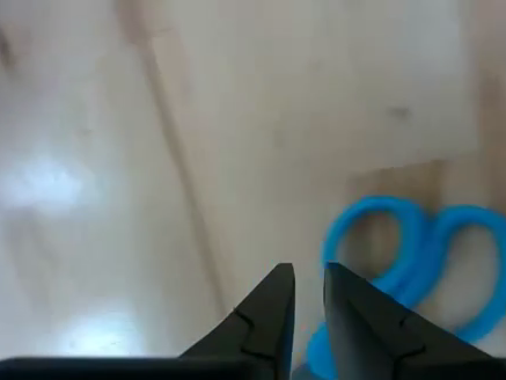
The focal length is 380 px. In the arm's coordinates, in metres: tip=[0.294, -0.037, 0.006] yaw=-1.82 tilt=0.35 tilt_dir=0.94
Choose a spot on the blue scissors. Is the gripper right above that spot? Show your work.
Blue scissors: pixel (408, 282)
Going straight down, the gripper lands at: (326, 254)
Error right in the image: about 0.027 m
Error up in the image: about -0.004 m
Image right, in the arm's axes = (cos(yaw), sin(yaw)) = (cos(-1.82), sin(-1.82)) = (-0.247, -0.969)
Image up, in the arm's axes = (-sin(yaw), cos(yaw)) = (0.969, -0.247)
Move = error right * image right + error up * image up = 0.027 * (-0.247, -0.969) + (-0.004) * (0.969, -0.247) = (-0.011, -0.025) m
Goal = tip + move = (0.294, -0.037) + (-0.011, -0.025) = (0.283, -0.062) m
Length of the move = sqrt((-0.011)^2 + (-0.025)^2) = 0.027 m
Lined up (within 0.02 m)? 0.027 >= 0.02, so no
